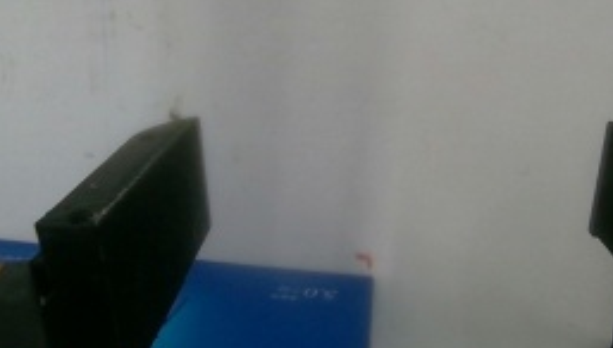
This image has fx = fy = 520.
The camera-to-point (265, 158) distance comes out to 0.295 metres.
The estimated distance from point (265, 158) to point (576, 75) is 0.174 metres.
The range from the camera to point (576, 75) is 0.260 metres.
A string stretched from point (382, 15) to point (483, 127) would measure 0.081 metres.
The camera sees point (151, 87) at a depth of 0.296 metres.
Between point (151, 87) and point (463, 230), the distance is 0.193 metres.
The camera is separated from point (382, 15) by 0.267 metres.
